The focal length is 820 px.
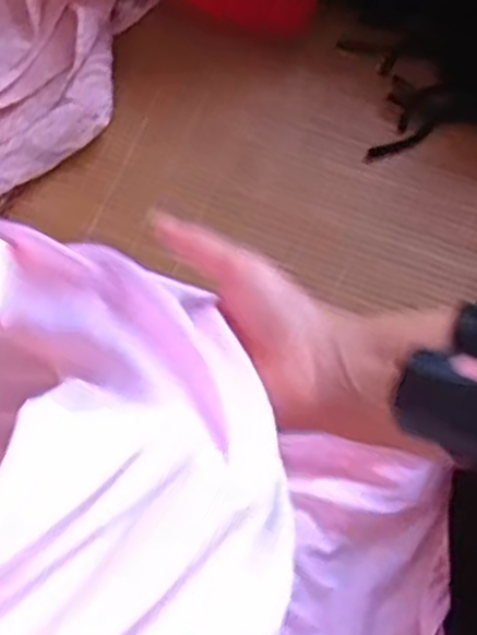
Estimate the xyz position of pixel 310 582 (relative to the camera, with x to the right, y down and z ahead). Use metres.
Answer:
(0.040, 0.150, 0.488)

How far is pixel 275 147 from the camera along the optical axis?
0.571 metres

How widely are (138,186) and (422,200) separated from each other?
0.632ft

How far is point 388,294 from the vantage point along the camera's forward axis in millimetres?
551

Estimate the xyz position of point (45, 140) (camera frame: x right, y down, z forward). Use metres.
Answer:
(-0.130, -0.119, 0.537)

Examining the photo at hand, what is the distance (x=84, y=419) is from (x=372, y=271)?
359mm

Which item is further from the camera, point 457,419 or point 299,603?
point 299,603

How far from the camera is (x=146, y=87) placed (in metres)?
0.572

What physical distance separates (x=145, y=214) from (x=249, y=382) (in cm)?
24.9

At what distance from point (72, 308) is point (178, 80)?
219 millimetres

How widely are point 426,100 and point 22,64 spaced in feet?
0.923

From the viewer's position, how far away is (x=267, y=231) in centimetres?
55.4

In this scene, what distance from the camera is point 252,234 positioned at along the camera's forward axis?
553 mm

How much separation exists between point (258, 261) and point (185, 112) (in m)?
0.212

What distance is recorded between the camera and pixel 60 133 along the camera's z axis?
0.540 m

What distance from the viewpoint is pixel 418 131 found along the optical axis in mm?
576

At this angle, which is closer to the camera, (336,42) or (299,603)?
(299,603)

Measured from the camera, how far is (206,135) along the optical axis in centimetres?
56.9

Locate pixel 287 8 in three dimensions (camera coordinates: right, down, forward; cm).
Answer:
(3.5, -22.2, 58.2)

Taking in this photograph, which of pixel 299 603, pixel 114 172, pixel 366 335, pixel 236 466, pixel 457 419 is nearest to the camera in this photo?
pixel 236 466

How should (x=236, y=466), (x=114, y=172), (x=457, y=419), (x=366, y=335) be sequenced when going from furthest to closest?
(x=114, y=172), (x=366, y=335), (x=457, y=419), (x=236, y=466)

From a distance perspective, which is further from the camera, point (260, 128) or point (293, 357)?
point (260, 128)

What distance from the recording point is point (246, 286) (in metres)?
0.399
